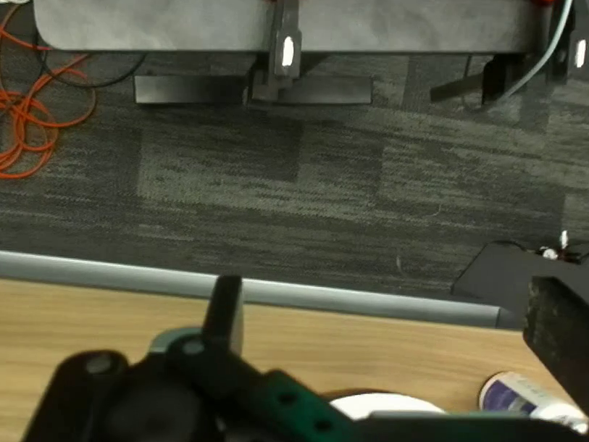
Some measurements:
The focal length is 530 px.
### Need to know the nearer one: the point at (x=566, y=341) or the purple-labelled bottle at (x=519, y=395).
I'd say the point at (x=566, y=341).

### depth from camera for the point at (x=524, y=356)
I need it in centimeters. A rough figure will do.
Approximately 42 centimeters.

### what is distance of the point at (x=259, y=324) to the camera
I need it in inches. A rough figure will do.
Depth: 15 inches.

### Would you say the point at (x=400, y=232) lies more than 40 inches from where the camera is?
Yes.

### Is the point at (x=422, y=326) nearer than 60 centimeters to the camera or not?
Yes.

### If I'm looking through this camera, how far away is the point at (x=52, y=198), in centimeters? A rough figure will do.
It's 145 centimeters away.

